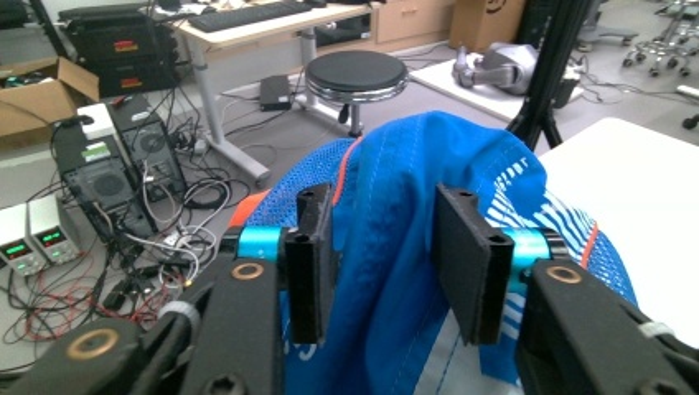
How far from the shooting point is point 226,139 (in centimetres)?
186.5

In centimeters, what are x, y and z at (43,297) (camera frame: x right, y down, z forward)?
(-97.7, 31.8, 113.2)

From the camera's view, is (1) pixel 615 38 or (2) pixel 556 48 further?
(1) pixel 615 38

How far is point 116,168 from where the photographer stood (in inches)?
44.54

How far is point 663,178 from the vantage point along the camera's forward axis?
1.763ft

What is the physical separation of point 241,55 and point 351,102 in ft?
2.88

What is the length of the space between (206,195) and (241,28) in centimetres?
68.2

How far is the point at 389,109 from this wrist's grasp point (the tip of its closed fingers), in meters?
2.08

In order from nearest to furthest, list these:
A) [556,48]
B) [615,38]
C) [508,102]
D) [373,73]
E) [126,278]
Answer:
[373,73] < [126,278] < [556,48] < [508,102] < [615,38]

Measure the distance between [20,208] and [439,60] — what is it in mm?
2612

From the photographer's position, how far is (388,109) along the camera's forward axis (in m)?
2.12

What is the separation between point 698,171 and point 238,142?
1.73m

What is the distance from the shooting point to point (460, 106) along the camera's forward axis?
7.066ft

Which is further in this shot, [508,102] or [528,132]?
[508,102]

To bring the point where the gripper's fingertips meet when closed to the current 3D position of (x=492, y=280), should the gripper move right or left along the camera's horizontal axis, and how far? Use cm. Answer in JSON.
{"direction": "right", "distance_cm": 2.0}

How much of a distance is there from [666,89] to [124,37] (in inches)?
133.69

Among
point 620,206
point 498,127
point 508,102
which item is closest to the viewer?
point 620,206

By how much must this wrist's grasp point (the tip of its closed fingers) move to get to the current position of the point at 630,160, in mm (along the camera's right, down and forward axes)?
(444, -68, 460)

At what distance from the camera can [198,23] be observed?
116.6cm

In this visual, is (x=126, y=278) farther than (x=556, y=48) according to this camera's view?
No

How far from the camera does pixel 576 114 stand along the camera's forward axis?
207.0 centimetres

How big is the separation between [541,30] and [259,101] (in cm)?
223.6

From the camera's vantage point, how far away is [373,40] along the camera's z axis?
107.89 inches

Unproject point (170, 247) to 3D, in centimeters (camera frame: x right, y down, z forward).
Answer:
(-62.7, 17.6, 124.7)

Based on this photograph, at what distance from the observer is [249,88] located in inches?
92.53

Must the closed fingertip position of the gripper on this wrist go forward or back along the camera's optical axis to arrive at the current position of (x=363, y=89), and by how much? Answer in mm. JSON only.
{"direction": "forward", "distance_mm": 890}

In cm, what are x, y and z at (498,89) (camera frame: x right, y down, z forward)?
(94.0, -68.3, 225.1)
